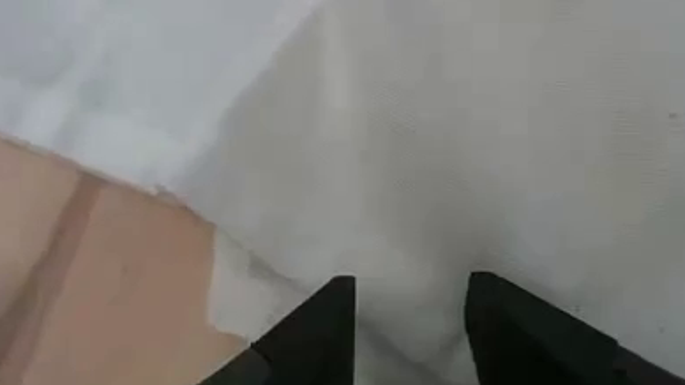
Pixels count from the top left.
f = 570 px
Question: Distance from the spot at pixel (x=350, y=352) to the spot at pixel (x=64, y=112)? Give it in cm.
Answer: 11.3 cm

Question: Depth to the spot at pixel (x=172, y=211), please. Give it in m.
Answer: 0.139 m

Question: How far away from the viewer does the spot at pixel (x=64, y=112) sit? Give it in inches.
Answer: 6.2 in

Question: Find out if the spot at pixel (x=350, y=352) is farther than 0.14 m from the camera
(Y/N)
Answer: N

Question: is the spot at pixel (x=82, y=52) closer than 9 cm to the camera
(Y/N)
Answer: N

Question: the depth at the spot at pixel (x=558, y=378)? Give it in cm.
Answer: 6.8 cm

